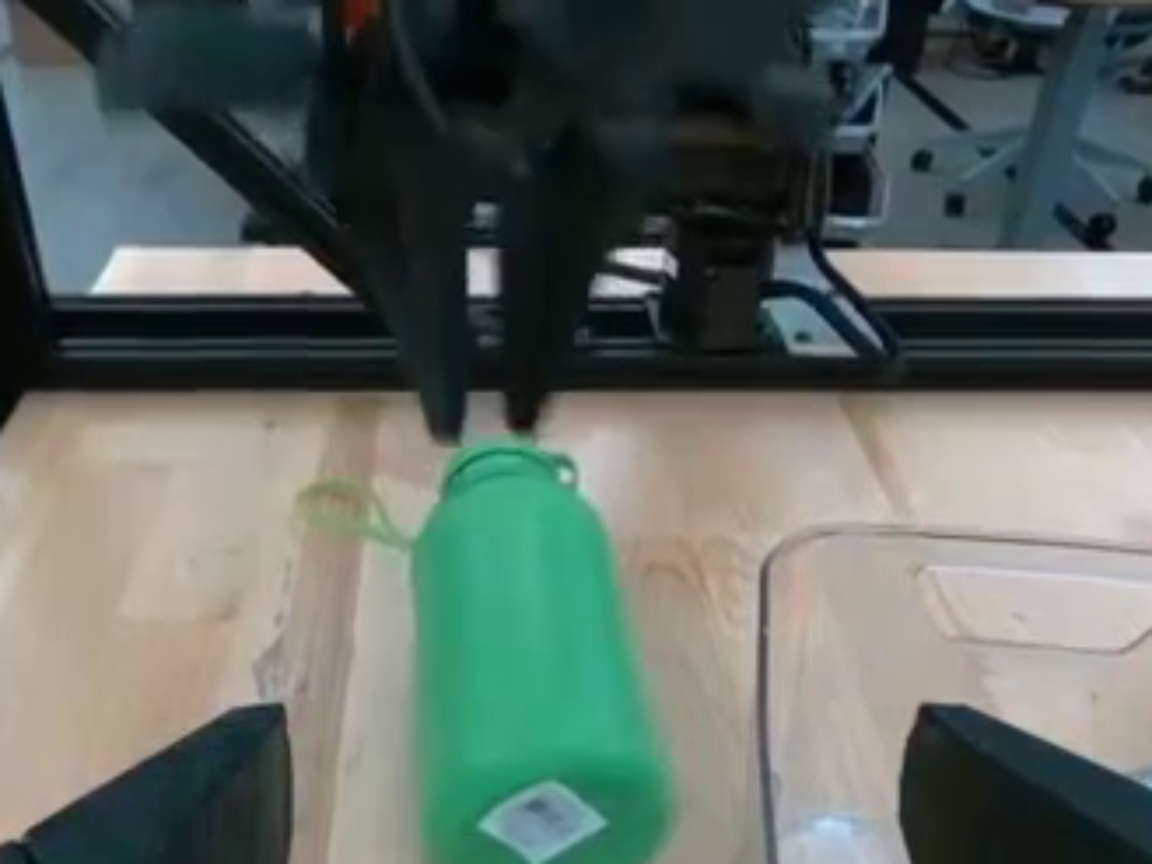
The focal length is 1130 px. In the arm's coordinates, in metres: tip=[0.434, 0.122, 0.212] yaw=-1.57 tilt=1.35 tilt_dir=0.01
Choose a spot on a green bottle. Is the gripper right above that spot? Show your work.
Green bottle: at (530, 673)
Spot straight below the gripper: below the image
Offset right in the image: about -0.002 m
Offset up in the image: about 0.165 m
Image right, in the arm's axes = (cos(yaw), sin(yaw)) = (cos(-1.57), sin(-1.57)) = (0.001, -1.000)
Image up, in the arm's axes = (-sin(yaw), cos(yaw)) = (1.000, 0.001)
Move = offset right * image right + offset up * image up = -0.002 * (0.001, -1.000) + 0.165 * (1.000, 0.001) = (0.165, 0.002) m
New position = tip + move = (0.434, 0.122) + (0.165, 0.002) = (0.599, 0.124) m
Distance to move = sqrt(0.165^2 + 0.002^2) = 0.165 m
Lined up (within 0.02 m)? 0.165 >= 0.02, so no
